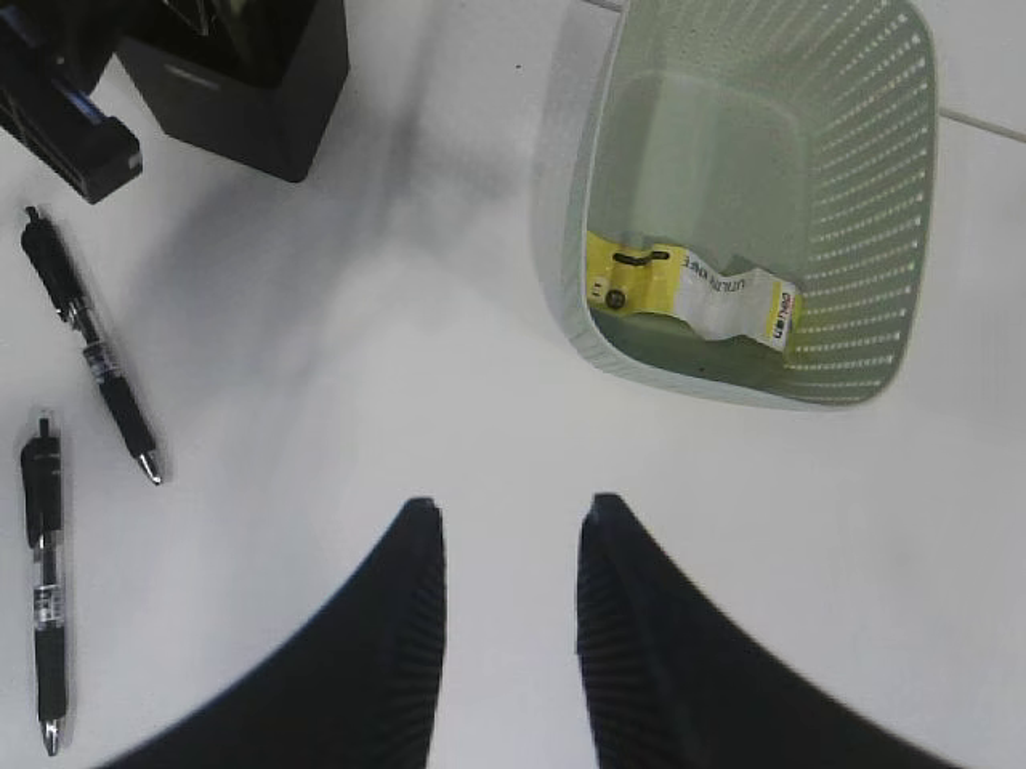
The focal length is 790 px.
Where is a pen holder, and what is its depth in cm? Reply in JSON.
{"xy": [258, 120], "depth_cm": 34.2}
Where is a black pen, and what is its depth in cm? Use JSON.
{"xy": [40, 241], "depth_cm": 37.6}
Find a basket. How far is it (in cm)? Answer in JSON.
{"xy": [760, 135], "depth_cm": 45.3}
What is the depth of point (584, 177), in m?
0.34
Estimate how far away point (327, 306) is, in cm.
39.9
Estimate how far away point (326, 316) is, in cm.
39.9
